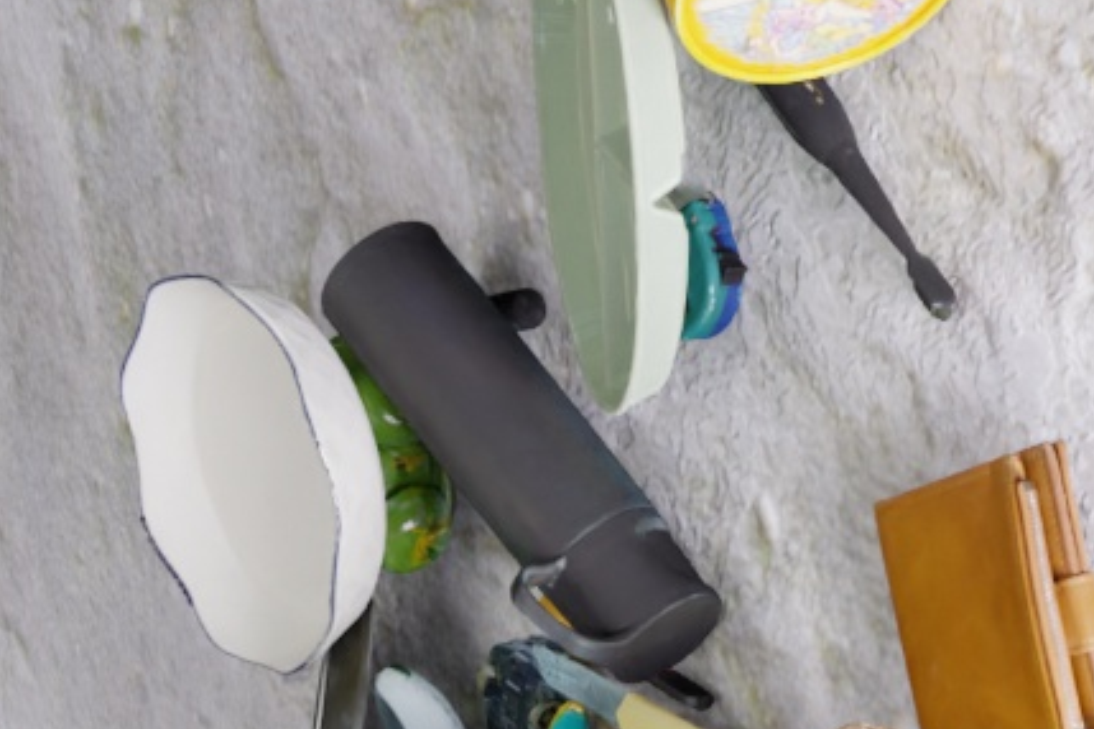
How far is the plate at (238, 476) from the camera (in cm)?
117.9
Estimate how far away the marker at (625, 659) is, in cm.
108.8
